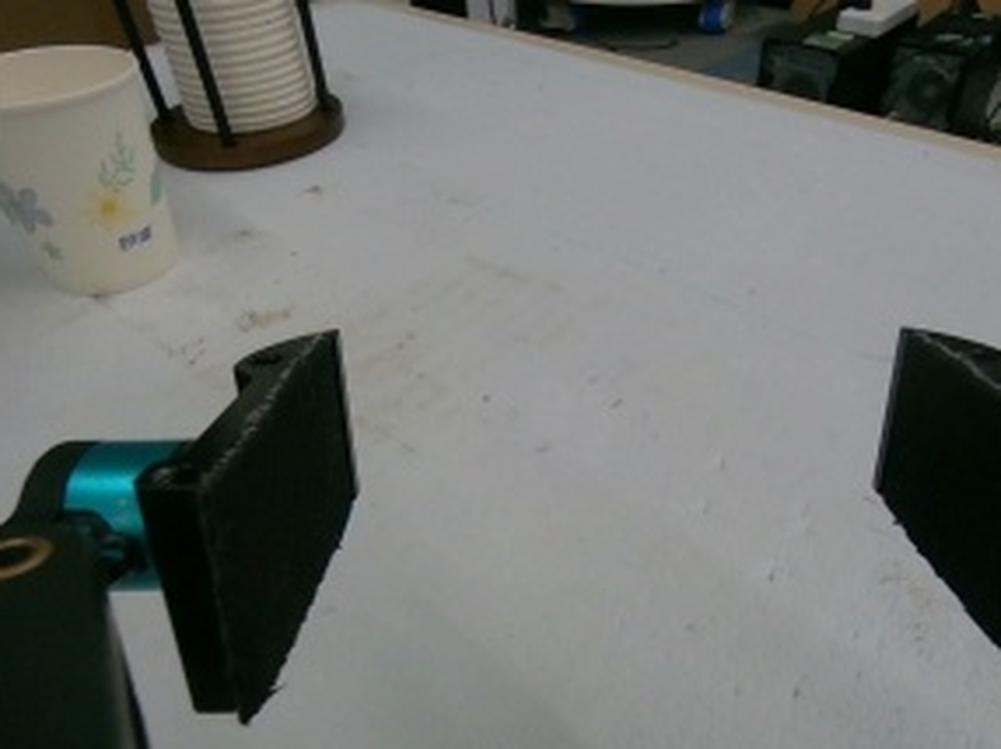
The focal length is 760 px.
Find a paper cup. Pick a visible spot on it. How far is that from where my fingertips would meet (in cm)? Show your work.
Where the fingertips would meet: at (615, 463), depth: about 11.2 cm
Paper cup: at (40, 110), depth: about 26.2 cm
Forward = object depth - fingertip depth = 26.2 - 11.2 = 15.0 cm
Right of the fingertips: about -18.8 cm
Down from the fingertips: about -11.4 cm
Straight-line distance = sqrt(forward^2 + right^2 + down^2) = sqrt(15.0^2 + (-18.8)^2 + (-11.4)^2) = 26.6 cm
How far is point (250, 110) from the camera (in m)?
0.407
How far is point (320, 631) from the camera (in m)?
0.194
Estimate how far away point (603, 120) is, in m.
0.446
